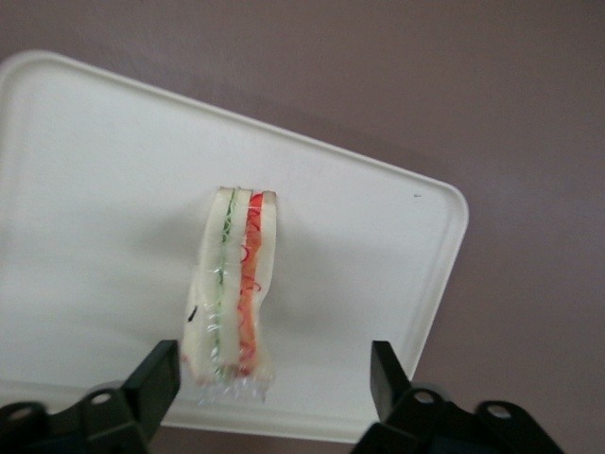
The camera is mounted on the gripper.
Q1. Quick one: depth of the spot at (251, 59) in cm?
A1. 27.7

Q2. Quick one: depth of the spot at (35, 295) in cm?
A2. 27.4

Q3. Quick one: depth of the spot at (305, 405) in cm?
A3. 34.5

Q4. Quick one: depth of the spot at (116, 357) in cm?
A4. 29.7

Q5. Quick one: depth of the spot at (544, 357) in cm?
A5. 40.1

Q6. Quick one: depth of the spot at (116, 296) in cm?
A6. 28.8

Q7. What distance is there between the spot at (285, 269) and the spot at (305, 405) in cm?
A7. 13.7

